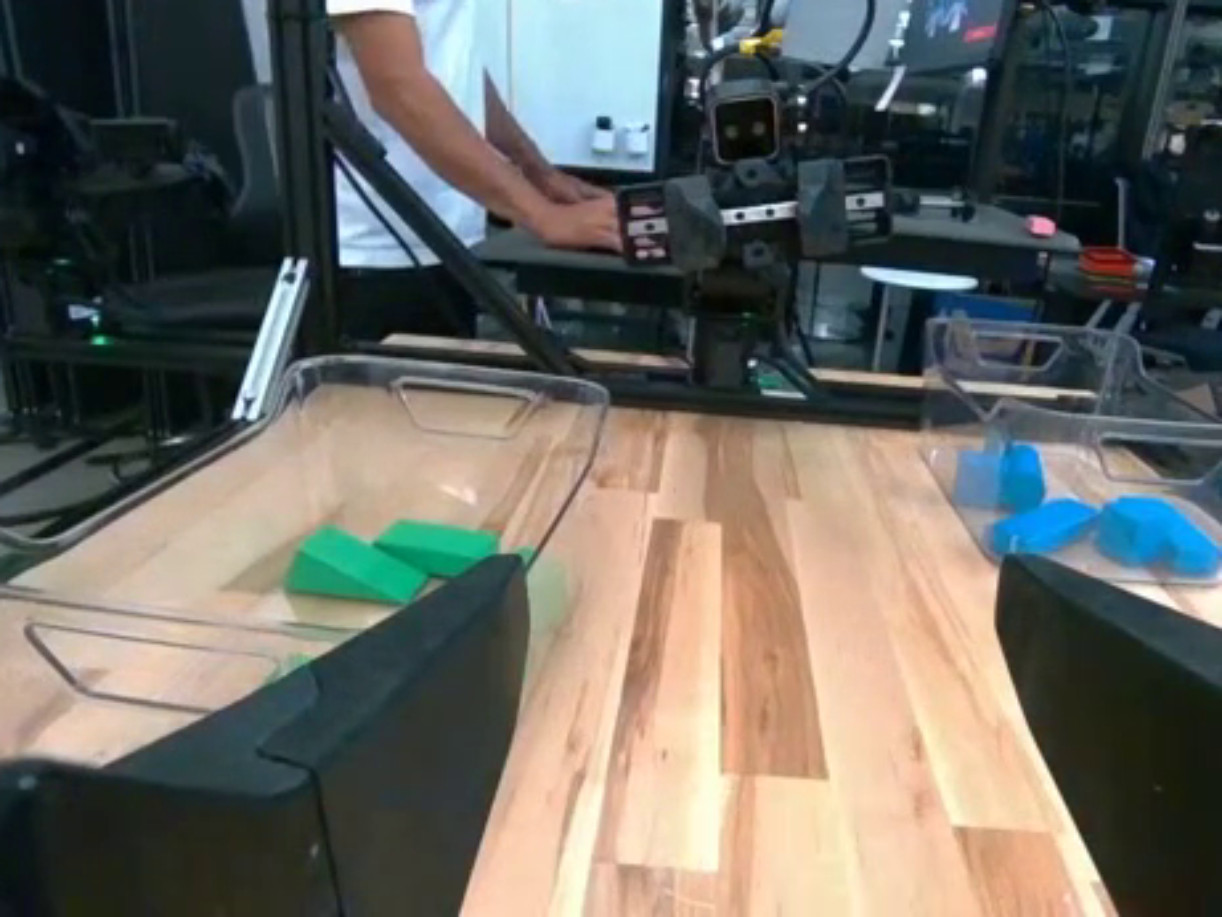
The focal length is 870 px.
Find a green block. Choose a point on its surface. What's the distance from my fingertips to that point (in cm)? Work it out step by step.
Where the fingertips would meet: at (778, 589), depth ≈ 10.9 cm
Green block: at (343, 571), depth ≈ 42.9 cm
Ahead = object depth − fingertip depth = 42.9 − 10.9 = 32.0 cm
Right of the fingertips ≈ -18.6 cm
Down from the fingertips ≈ 4.6 cm
Straight-line distance = √(ahead² + right² + down²) = √(32.0² + (-18.6)² + 4.6²) = 37.3 cm
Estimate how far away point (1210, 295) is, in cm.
234.4
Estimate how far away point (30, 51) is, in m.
2.220
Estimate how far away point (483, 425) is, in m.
0.702
